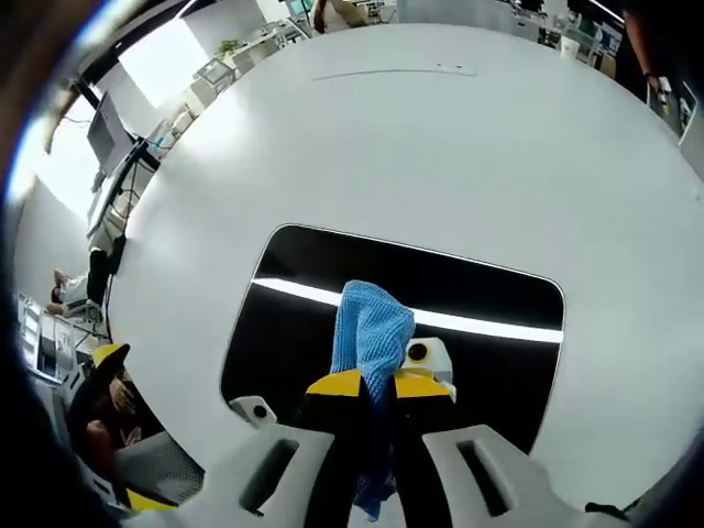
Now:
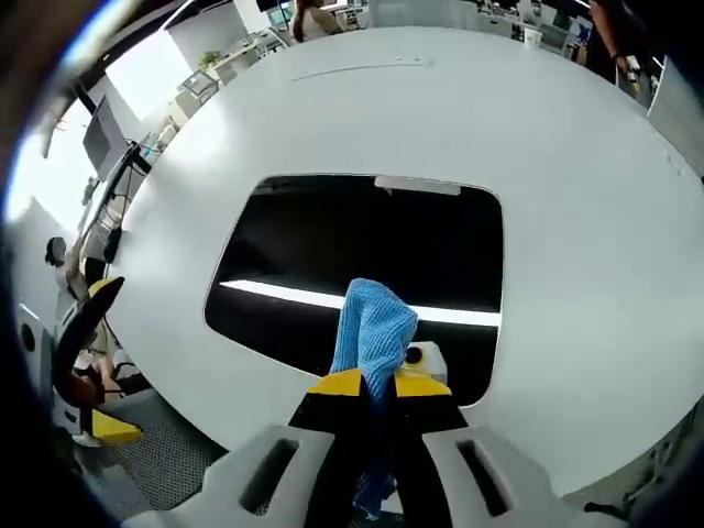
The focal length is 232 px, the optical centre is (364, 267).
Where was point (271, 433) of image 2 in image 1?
on the gripper
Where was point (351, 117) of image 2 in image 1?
[392, 143]
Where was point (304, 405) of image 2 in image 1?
on the gripper
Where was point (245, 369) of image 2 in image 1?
hidden
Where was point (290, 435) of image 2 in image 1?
on the gripper
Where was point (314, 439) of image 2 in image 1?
on the gripper
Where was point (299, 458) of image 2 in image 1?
on the gripper
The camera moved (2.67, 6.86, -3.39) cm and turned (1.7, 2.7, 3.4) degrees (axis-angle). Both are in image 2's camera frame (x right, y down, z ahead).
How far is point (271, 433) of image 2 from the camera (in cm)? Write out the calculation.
Match in image 1: it moves with the camera, so can't triangulate
Estimated depth ≈ 5.2 cm
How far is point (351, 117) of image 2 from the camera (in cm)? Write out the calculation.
Match in image 1: (392, 143)
Lens distortion: too large to triangulate
Estimated depth ≈ 24.2 cm
